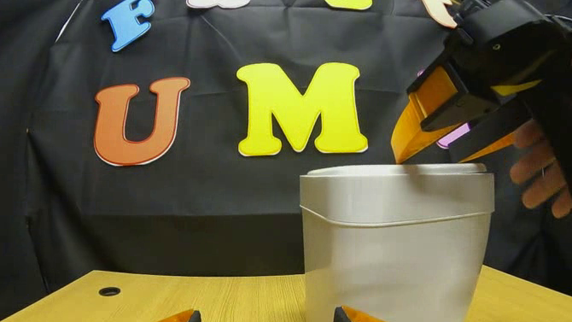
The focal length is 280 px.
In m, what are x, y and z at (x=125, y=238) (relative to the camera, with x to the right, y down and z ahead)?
(-0.419, 0.215, 0.592)

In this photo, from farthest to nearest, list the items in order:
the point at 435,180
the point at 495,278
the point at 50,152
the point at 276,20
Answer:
1. the point at 276,20
2. the point at 50,152
3. the point at 495,278
4. the point at 435,180

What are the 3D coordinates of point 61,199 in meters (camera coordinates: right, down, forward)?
(-0.627, 0.091, 0.566)

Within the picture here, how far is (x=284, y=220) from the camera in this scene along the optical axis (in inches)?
25.26

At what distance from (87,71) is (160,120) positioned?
0.358 metres

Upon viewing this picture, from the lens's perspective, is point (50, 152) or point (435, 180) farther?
point (50, 152)

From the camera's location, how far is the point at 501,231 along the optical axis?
2.164 feet

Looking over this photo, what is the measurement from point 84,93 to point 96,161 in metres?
0.253

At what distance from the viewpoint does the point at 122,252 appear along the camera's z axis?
1.924ft

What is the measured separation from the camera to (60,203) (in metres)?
0.566

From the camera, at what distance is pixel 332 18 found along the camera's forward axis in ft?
2.562

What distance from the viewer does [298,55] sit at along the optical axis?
0.738m

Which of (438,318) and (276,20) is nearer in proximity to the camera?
(438,318)

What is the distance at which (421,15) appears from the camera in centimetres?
81.8

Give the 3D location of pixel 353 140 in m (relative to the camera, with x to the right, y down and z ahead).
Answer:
(0.180, -0.065, 0.712)

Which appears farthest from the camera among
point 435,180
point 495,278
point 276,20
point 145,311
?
point 276,20

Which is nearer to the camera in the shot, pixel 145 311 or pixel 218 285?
pixel 145 311

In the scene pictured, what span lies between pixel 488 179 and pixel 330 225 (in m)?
0.165

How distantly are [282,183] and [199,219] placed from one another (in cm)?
22.8

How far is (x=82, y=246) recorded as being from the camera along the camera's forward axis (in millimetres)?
572

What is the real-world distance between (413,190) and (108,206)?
698 millimetres

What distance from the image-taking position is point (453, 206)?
19.9 cm

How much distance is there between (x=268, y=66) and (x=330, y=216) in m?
0.619
